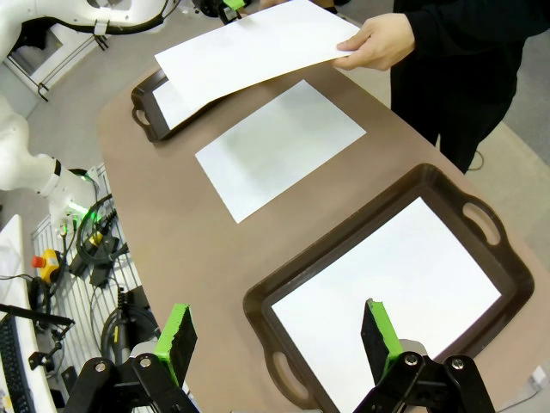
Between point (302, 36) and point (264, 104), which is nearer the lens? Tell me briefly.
Of point (264, 104) and point (302, 36), nearest the camera position is point (302, 36).
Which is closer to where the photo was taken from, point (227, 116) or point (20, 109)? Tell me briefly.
Comparing point (227, 116) and point (20, 109), the smaller distance from the camera belongs to point (227, 116).
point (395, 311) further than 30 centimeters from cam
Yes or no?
Yes
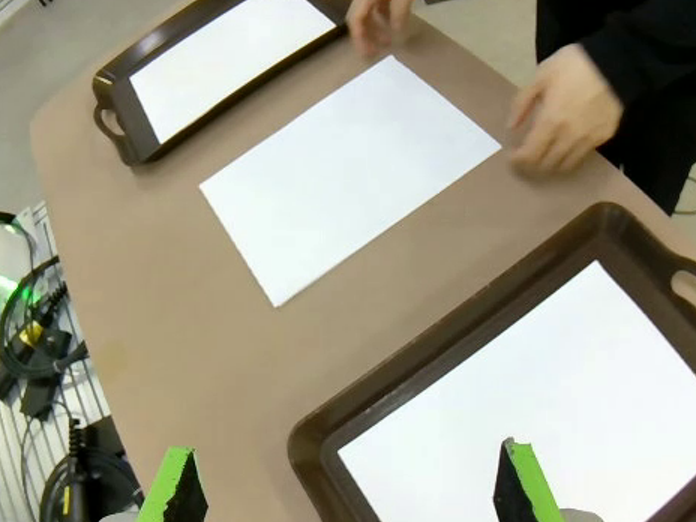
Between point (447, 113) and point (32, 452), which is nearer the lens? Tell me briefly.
Of point (32, 452) and point (447, 113), nearest the camera position is point (447, 113).
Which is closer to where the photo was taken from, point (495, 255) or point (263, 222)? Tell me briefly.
Comparing point (495, 255) and point (263, 222), the smaller distance from the camera belongs to point (495, 255).
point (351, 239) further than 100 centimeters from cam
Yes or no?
No
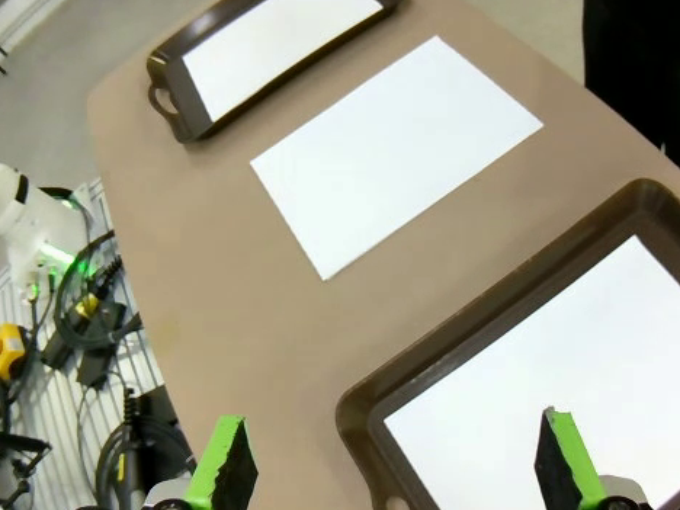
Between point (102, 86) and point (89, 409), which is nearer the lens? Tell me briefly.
Of point (89, 409) and point (102, 86), nearest the camera position is point (89, 409).
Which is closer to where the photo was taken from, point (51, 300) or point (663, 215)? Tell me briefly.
Comparing point (51, 300) and point (663, 215), the smaller distance from the camera belongs to point (663, 215).
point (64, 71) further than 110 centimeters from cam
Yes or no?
Yes
